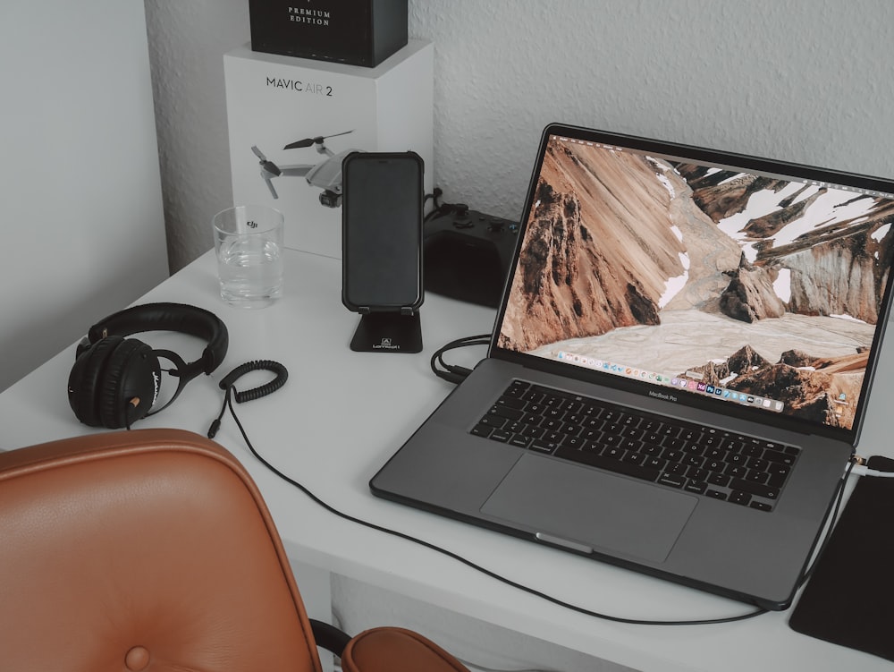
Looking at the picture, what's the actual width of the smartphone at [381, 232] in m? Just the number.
0.08

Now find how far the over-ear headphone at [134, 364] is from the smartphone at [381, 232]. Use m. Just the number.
0.29

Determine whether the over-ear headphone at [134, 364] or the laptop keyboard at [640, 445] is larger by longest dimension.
laptop keyboard

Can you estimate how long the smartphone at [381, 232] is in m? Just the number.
0.16

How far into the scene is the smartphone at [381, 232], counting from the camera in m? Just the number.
1.40

